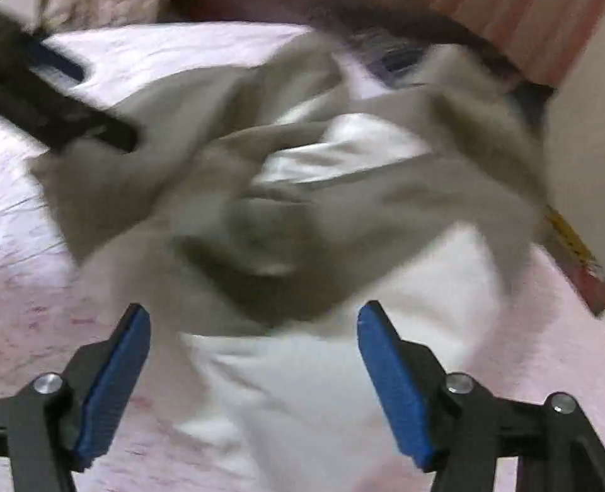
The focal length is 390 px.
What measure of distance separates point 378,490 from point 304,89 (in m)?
0.338

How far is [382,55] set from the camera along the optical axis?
1.332m

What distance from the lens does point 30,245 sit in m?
0.221

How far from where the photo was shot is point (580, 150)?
1.995 meters

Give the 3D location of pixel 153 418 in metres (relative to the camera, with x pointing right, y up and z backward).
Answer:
(-0.082, -0.102, -0.197)

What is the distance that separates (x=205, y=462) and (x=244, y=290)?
0.107m

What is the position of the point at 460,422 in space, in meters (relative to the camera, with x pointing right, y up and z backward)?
(0.035, -0.038, -0.073)

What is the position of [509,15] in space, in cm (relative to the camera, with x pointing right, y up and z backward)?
(173.2, 174.6, -237.3)

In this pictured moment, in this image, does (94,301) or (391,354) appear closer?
(391,354)

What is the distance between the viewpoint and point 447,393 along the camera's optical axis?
8.1 centimetres

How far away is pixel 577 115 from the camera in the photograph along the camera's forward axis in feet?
6.312

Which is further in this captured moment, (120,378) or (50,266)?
(50,266)

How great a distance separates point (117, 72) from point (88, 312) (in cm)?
28.9

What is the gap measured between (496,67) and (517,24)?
838 millimetres

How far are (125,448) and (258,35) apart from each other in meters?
0.586

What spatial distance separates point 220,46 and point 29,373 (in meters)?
0.472

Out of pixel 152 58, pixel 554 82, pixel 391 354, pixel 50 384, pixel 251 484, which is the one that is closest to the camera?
pixel 50 384

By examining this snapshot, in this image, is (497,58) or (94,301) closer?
(94,301)

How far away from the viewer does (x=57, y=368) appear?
18.7 centimetres

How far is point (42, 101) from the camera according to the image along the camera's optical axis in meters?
0.157

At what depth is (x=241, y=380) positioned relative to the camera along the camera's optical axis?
0.652 feet

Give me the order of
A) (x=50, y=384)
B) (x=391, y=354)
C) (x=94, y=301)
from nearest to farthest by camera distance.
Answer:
(x=50, y=384) → (x=391, y=354) → (x=94, y=301)

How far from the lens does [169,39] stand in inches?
17.57
